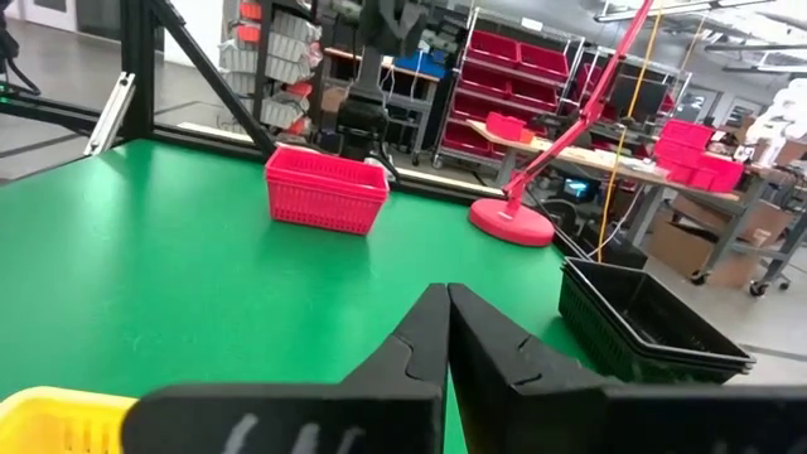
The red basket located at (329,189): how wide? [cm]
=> 13.9 cm
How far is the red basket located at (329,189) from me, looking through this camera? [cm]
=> 48.5 cm
